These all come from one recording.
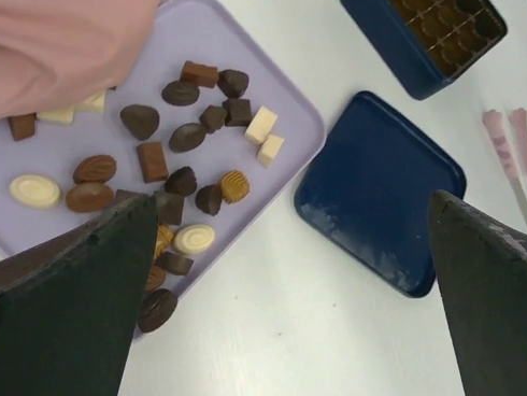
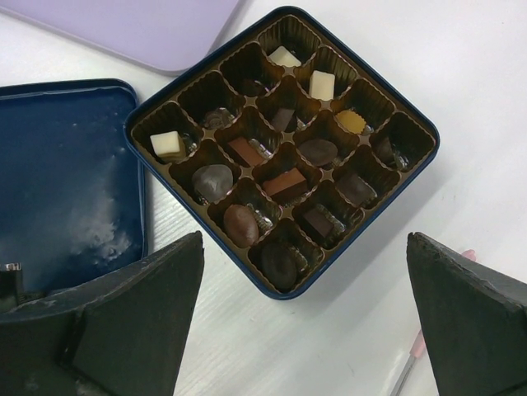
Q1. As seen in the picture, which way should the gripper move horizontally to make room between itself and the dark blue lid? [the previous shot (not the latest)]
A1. left

